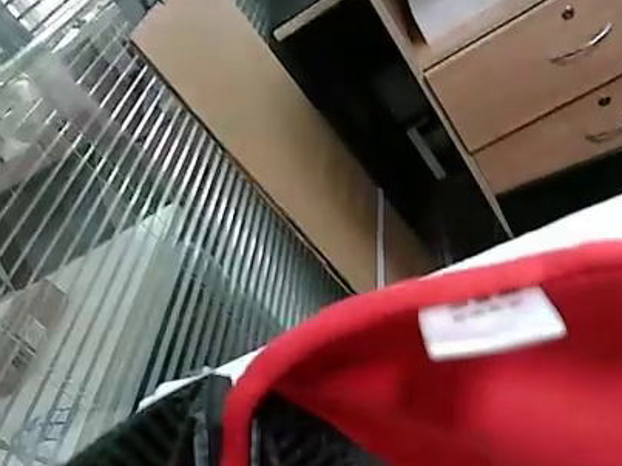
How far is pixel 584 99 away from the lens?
1440 millimetres

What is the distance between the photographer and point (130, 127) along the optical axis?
1.309 metres

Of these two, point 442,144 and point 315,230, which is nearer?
point 315,230

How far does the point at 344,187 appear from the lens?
1.912 metres

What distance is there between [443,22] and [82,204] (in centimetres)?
86.1

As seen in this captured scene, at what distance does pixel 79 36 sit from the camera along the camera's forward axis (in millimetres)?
1290

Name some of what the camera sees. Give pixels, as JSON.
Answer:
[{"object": "white label", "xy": [490, 321]}]

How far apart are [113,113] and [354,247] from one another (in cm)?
78.3

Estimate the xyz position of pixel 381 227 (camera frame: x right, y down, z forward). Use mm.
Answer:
(202, -15, 2004)

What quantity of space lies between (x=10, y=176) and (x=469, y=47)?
35.62 inches

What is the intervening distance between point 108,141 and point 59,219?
9.64 inches

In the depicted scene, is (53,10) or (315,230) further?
(315,230)

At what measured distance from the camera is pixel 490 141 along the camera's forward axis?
1.552 metres

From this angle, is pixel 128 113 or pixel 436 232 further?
pixel 436 232

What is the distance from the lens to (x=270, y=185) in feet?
5.263

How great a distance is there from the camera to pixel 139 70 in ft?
4.682

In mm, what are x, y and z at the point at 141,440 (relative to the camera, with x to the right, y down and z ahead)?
(-27, 33, 106)

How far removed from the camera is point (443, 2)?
4.916 ft
